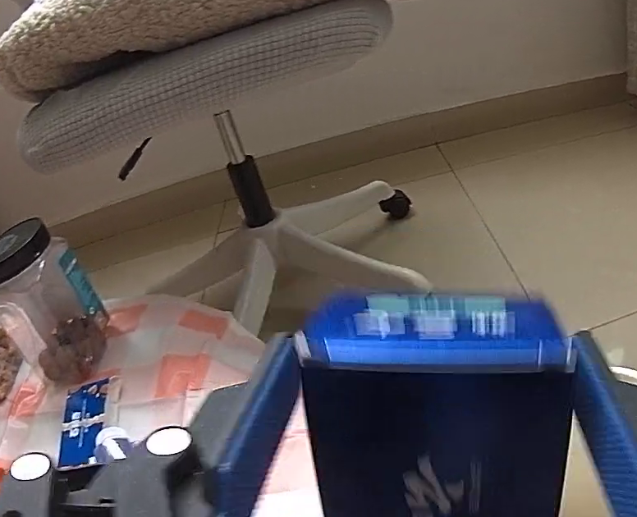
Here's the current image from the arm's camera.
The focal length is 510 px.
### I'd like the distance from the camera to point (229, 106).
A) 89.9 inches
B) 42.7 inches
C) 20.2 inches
C

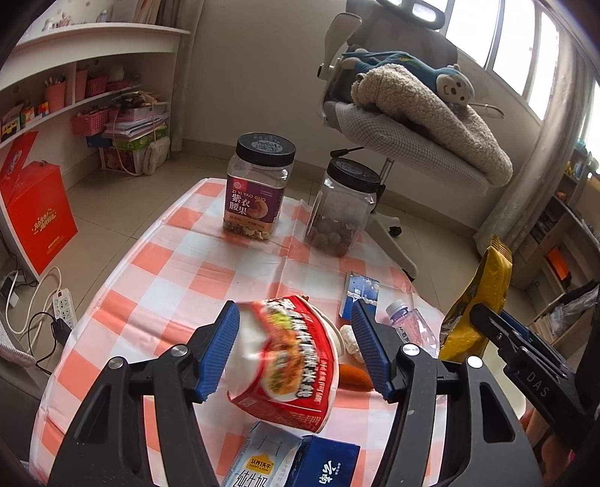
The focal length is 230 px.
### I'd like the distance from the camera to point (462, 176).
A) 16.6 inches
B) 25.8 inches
A

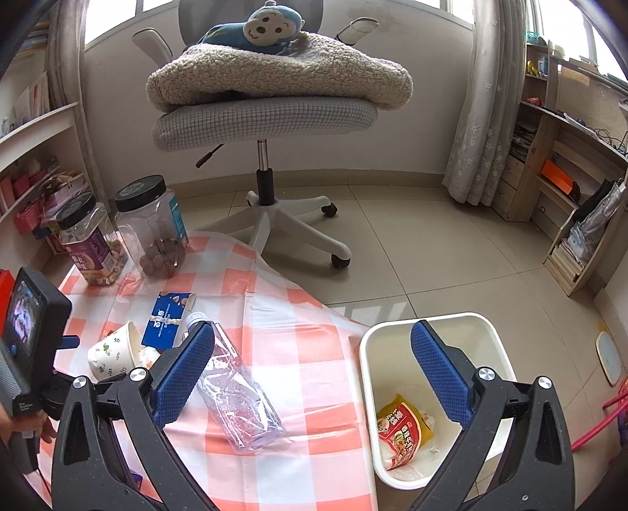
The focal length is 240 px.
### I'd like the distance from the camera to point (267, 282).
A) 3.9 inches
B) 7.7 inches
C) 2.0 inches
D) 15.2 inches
D

